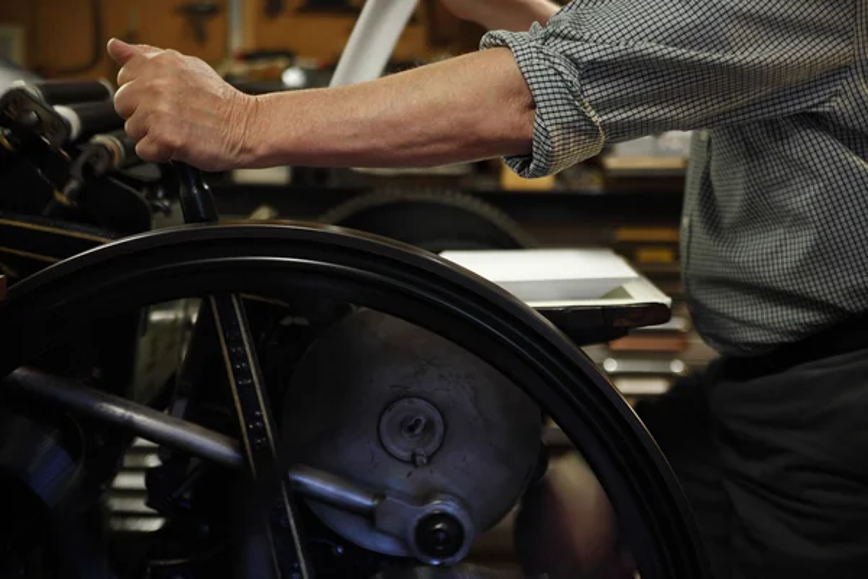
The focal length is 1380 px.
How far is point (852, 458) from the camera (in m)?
1.217
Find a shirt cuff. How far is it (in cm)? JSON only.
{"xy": [553, 106], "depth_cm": 110.5}
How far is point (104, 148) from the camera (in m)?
1.257
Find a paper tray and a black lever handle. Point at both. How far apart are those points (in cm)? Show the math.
Paper tray: at (583, 307), depth ≈ 114.8 cm
Black lever handle: at (196, 196), depth ≈ 111.9 cm
Difference in the image plane ≈ 33.1 cm
Depth difference = 114.8 − 111.9 = 2.9 cm
Total distance = √(difference in the image plane² + depth difference²) = √(33.1² + 2.9²) = 33.2 cm
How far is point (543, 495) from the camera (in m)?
1.227
